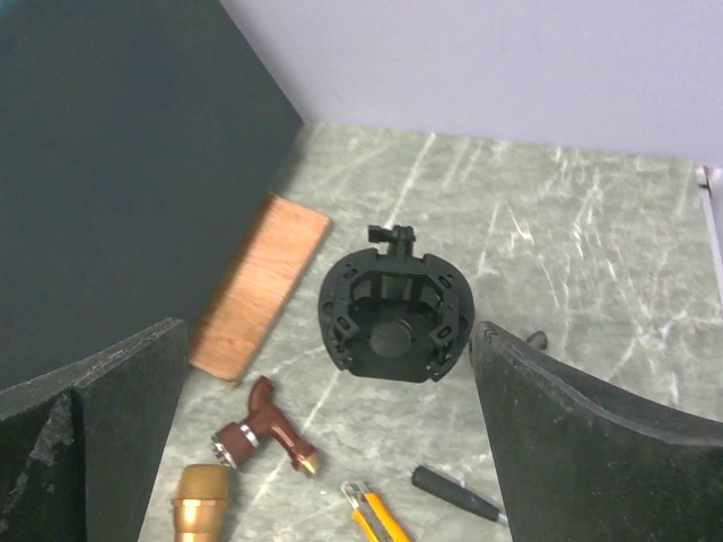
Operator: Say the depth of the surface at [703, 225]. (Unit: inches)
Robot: 22.9 in
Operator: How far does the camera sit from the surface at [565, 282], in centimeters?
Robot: 55.0 cm
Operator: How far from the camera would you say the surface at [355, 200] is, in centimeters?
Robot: 60.6 cm
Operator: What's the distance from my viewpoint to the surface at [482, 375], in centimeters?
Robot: 13.7 cm
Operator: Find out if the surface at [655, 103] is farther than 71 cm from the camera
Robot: No
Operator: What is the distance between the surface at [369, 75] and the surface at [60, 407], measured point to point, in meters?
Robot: 0.572 m
